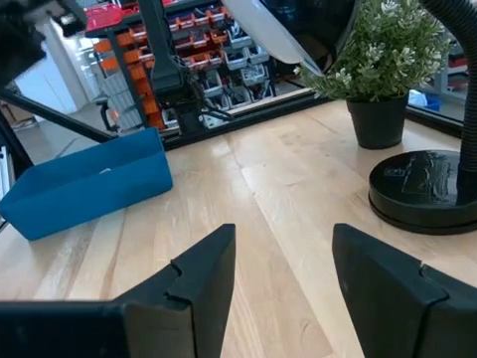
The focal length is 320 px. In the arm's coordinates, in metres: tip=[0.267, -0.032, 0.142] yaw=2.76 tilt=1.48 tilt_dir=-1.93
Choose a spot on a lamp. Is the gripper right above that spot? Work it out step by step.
Lamp: pixel (439, 189)
Going straight down, the gripper lands: below the picture
Gap right in the picture ≈ 0.146 m
Gap up in the picture ≈ 0.186 m
Picture right, in the arm's axes = (cos(yaw), sin(yaw)) = (cos(2.76), sin(2.76)) = (-0.928, 0.372)
Picture up, in the arm's axes = (-sin(yaw), cos(yaw)) = (-0.372, -0.928)
Move = gap right × picture right + gap up × picture up = 0.146 × (-0.928, 0.372) + 0.186 × (-0.372, -0.928) = (-0.205, -0.118) m
New position = tip + move = (0.267, -0.032) + (-0.205, -0.118) = (0.062, -0.150) m
Length of the move = √((-0.205)² + (-0.118)²) = 0.237 m
Lined up (within 0.02 m)? 0.237 ≥ 0.02, so no
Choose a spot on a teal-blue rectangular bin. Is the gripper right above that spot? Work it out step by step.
Teal-blue rectangular bin: pixel (75, 188)
Going straight down, the gripper lands: below the picture
Gap right in the picture ≈ -0.297 m
Gap up in the picture ≈ 0.321 m
Picture right, in the arm's axes = (cos(yaw), sin(yaw)) = (cos(2.76), sin(2.76)) = (-0.928, 0.372)
Picture up, in the arm's axes = (-sin(yaw), cos(yaw)) = (-0.372, -0.928)
Move = gap right × picture right + gap up × picture up = -0.297 × (-0.928, 0.372) + 0.321 × (-0.372, -0.928) = (0.156, -0.408) m
New position = tip + move = (0.267, -0.032) + (0.156, -0.408) = (0.423, -0.440) m
Length of the move = √(0.156² + (-0.408)²) = 0.437 m
Lined up (within 0.02 m)? 0.437 ≥ 0.02, so no
